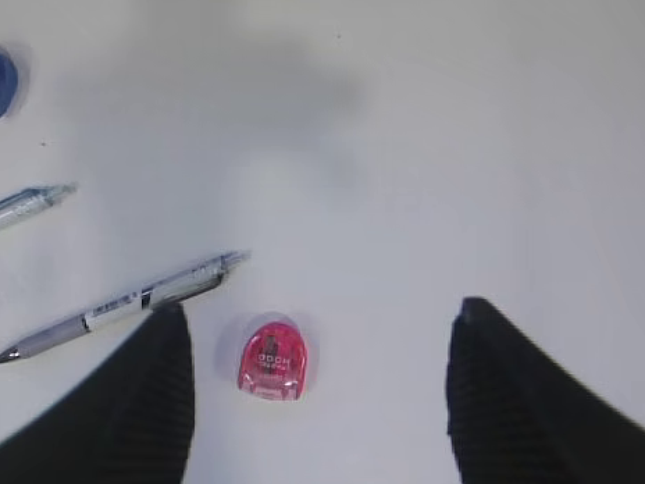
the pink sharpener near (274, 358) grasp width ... 3.7 cm
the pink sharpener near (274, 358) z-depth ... 37.8 cm
